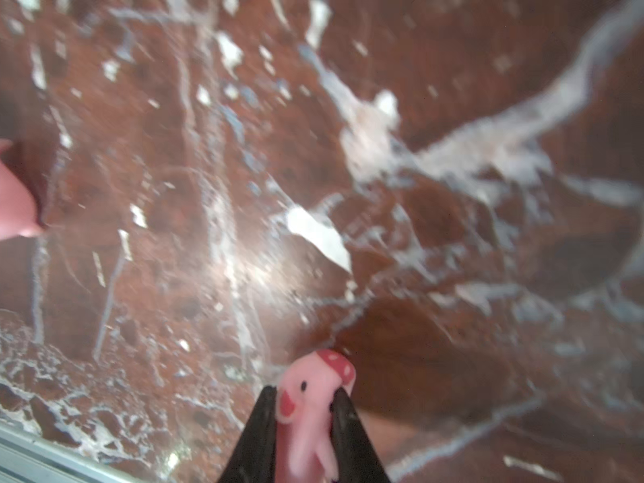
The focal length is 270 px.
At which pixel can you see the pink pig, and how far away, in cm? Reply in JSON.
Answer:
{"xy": [310, 379], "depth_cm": 8.8}

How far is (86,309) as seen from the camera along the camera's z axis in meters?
0.123

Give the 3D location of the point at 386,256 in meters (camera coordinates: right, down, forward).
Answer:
(0.021, 0.005, 0.090)

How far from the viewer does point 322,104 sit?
8.3 centimetres

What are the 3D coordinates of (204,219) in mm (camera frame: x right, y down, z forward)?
(-45, -8, 99)

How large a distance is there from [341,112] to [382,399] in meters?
0.095

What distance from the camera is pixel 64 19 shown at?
90 mm

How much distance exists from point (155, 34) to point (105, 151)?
45 millimetres

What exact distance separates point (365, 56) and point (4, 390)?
264mm

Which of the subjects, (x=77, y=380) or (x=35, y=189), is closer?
(x=35, y=189)

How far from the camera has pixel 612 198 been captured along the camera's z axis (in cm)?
7.6

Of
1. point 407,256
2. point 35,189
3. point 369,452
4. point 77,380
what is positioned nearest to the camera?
point 369,452

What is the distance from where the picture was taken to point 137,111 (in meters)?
0.093

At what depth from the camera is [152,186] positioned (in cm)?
10.0

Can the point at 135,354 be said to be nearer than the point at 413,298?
No

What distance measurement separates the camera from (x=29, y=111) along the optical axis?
102 millimetres

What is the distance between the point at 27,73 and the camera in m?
0.097

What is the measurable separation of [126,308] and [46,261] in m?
0.047
